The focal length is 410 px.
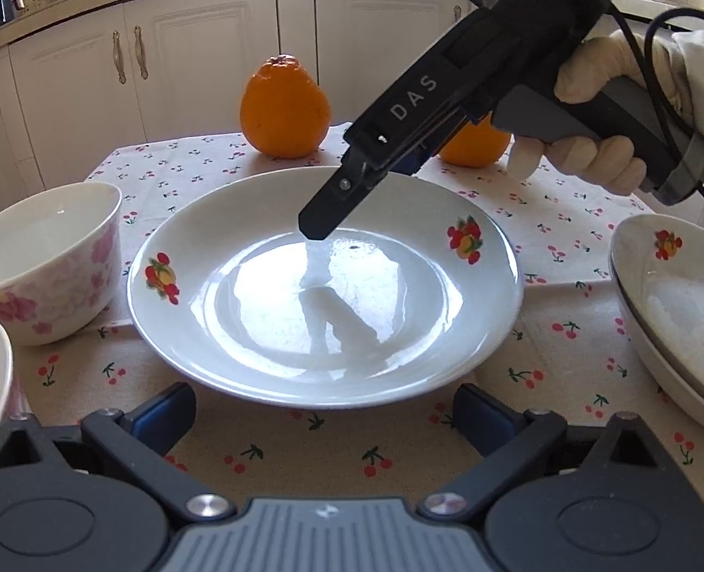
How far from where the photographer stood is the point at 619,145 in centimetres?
15.4

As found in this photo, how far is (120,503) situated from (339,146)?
367 millimetres

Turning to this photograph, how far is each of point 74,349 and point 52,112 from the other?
3.421 feet

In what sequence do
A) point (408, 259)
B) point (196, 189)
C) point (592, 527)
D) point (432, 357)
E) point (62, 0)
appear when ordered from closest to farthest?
point (592, 527) → point (432, 357) → point (408, 259) → point (196, 189) → point (62, 0)

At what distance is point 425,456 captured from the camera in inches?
5.44

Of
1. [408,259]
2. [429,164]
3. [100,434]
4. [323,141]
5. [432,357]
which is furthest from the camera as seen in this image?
[323,141]

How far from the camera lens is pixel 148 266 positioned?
0.175 m

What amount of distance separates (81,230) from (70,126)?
3.137ft

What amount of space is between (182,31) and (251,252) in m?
0.868

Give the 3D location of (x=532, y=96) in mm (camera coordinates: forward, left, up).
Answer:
(165, -88, 91)

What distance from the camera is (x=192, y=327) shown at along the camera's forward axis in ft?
0.549

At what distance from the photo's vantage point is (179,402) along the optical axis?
0.118 m

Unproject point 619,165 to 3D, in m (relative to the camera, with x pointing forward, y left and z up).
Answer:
(0.158, -0.130, 0.058)

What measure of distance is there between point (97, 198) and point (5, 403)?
14.8 centimetres

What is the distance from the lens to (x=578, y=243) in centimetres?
25.8

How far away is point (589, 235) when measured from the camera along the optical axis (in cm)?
26.8

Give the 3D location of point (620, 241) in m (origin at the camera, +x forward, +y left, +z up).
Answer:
(0.188, -0.149, 0.025)

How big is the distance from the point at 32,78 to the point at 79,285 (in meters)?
1.071

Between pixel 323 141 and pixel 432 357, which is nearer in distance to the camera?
pixel 432 357

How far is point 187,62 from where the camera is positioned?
811 millimetres

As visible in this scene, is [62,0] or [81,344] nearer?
[81,344]

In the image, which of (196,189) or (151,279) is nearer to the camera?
(151,279)

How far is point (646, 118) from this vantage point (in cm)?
14.5
